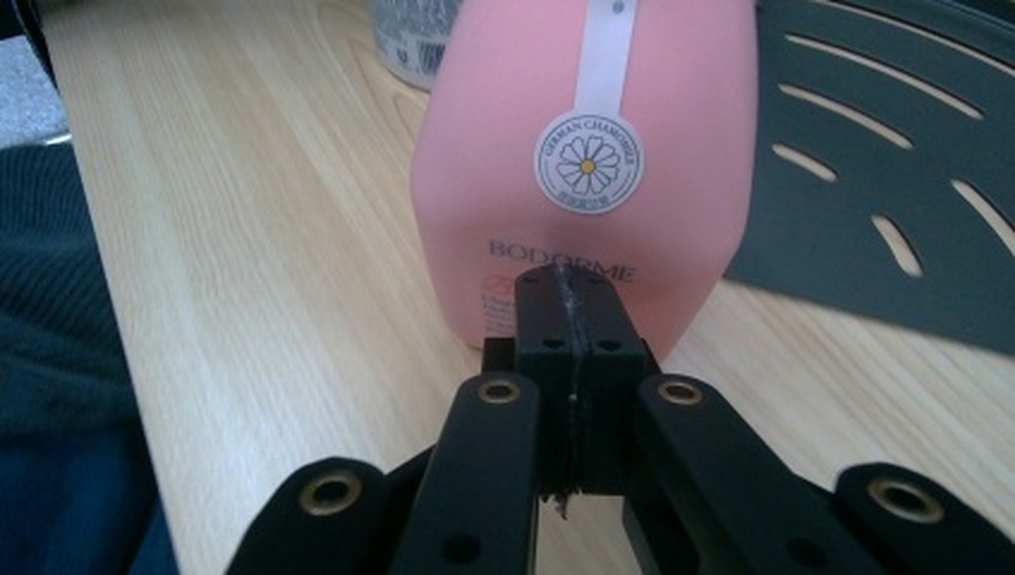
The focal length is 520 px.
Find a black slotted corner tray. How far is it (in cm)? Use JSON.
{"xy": [879, 238], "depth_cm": 18.1}
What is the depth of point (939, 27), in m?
0.25
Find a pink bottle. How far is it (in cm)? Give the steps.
Pixel: (582, 161)
Edge pixels: (412, 178), (750, 178)
Size in pixels = 750 − 412 = 338 px
Physical size ≈ 6.1 cm
Distance = focal length × physical size ÷ size in pixels = 520 × 6.1 ÷ 338 = 9.4 cm
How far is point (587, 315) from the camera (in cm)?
8.6
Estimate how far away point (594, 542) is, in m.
0.13
